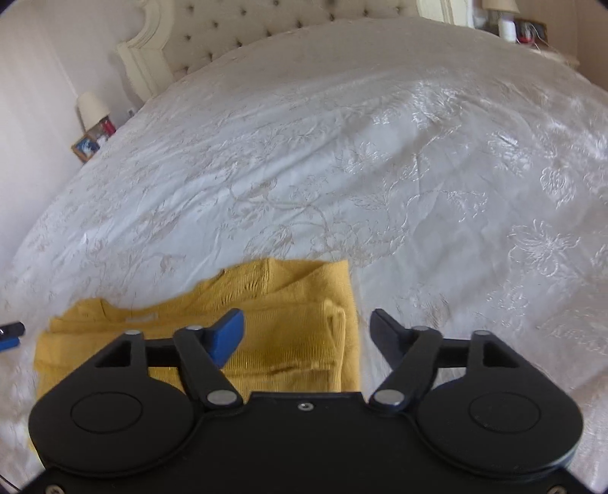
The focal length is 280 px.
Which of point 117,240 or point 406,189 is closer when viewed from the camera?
point 406,189

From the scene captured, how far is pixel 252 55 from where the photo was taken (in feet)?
3.011

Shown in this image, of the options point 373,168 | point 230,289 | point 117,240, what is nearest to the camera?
point 230,289

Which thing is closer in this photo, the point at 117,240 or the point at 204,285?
the point at 204,285

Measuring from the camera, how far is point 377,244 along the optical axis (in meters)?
0.244

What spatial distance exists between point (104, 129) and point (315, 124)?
4.904 ft

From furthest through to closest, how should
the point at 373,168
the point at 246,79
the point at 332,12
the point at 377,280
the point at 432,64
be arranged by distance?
the point at 332,12
the point at 246,79
the point at 432,64
the point at 373,168
the point at 377,280

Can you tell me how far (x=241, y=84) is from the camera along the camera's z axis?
2.746 feet

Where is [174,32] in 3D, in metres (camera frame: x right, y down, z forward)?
(-0.681, -1.120, 1.000)

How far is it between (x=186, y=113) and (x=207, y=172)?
0.566m

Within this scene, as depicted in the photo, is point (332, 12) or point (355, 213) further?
point (332, 12)

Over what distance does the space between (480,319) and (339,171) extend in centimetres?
23.6

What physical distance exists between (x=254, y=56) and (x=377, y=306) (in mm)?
1110

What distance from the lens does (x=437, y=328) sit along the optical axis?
18.0cm

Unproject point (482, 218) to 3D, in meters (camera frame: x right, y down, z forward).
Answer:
(0.159, -0.030, 0.224)

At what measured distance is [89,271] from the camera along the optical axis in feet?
1.196

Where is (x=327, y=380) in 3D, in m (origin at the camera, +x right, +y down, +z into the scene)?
(0.012, 0.083, 0.170)

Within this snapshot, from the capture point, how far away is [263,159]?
41.4cm

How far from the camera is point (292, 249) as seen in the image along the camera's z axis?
0.269 meters

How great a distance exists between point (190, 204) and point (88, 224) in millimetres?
340

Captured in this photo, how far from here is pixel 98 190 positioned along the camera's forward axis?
62.2cm

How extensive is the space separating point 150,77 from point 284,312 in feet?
5.419

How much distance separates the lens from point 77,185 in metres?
0.702
